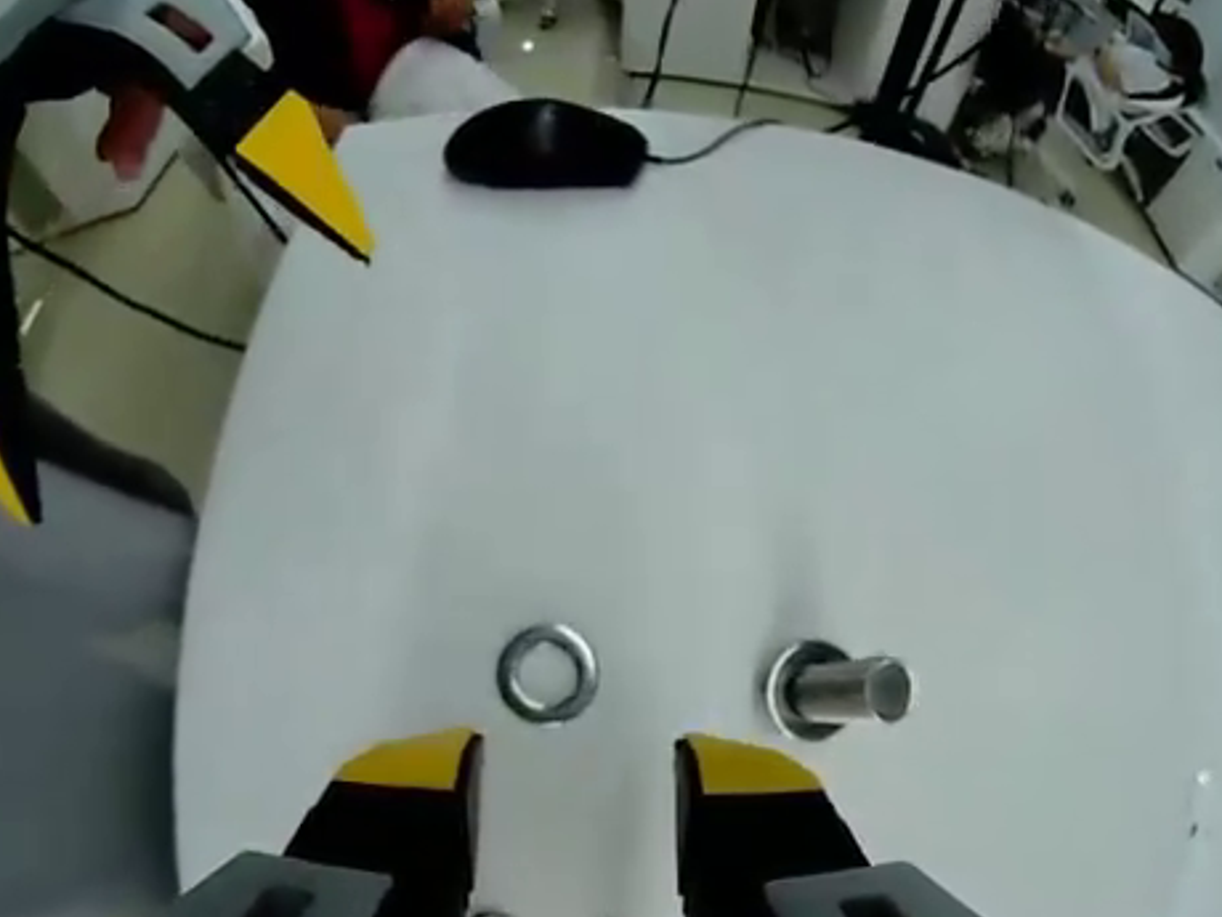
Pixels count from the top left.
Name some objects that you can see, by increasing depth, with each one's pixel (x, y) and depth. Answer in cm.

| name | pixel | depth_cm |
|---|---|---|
| metal cylinder with base | [811, 689] | 15.6 |
| silver metal ring | [792, 657] | 17.5 |
| silver metal ring | [514, 695] | 19.0 |
| black computer mouse | [524, 142] | 25.3 |

